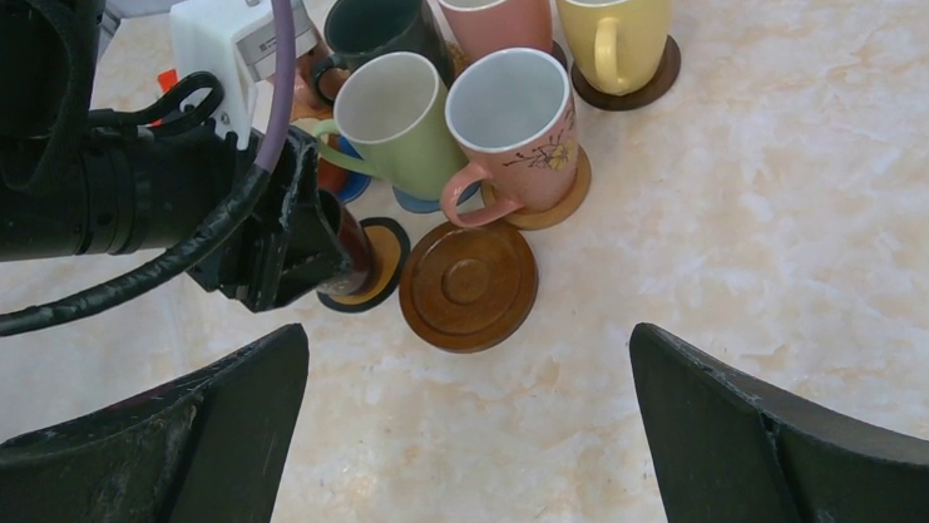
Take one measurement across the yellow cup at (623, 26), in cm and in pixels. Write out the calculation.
Physical span ≈ 7.5 cm
Edge pixels: (563, 26), (670, 26)
Span in the image = 670 - 563 = 107 px
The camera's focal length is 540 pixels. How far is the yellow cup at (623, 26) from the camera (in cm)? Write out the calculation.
Depth = focal length · physical span / span in the image = 540 · 7.5 / 107 = 37.9 cm
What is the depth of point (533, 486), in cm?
34.9
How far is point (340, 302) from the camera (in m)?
0.451
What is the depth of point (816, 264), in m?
0.352
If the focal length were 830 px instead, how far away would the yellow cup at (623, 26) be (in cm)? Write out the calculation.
Depth = focal length · physical span / span in the image = 830 · 7.5 / 107 = 58.2 cm
